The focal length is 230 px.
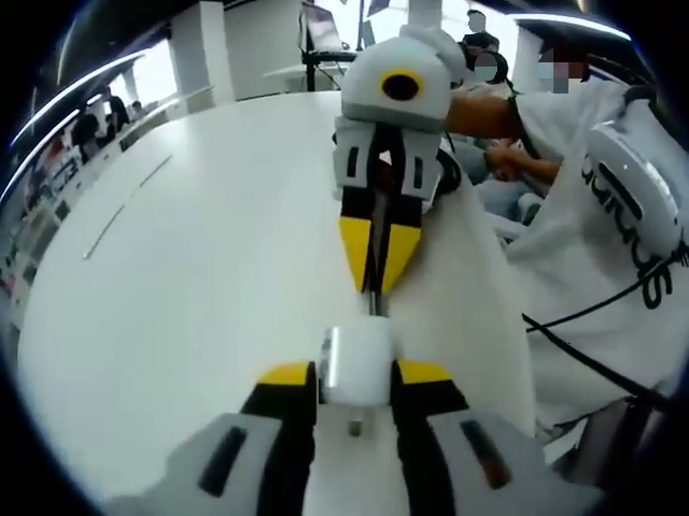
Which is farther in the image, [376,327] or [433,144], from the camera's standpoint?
[433,144]

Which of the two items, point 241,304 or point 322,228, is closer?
point 241,304

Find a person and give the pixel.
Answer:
(571,247)

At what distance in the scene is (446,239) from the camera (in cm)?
19.8

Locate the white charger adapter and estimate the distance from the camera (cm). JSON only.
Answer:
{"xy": [356, 363], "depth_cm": 10.3}

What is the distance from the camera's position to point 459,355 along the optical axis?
0.434ft

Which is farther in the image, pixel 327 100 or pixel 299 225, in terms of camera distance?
pixel 327 100

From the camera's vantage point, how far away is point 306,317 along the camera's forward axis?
15.2 centimetres

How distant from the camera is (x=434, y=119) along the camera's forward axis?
0.128m

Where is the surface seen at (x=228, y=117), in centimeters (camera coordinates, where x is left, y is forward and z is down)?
(33.9, 48.1, -39.4)

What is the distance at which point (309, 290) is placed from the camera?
16.6cm

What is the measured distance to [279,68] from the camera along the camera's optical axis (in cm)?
326.9

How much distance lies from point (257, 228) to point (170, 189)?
216mm

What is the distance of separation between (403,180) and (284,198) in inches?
5.30

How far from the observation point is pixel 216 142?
36.2cm

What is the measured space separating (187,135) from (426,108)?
620 millimetres

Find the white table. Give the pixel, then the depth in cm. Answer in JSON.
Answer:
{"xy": [195, 280], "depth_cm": 16.8}

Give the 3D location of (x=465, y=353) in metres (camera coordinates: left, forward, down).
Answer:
(-0.081, 0.133, 0.067)

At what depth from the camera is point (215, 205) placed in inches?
9.04

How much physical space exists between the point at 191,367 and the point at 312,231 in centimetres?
15.6
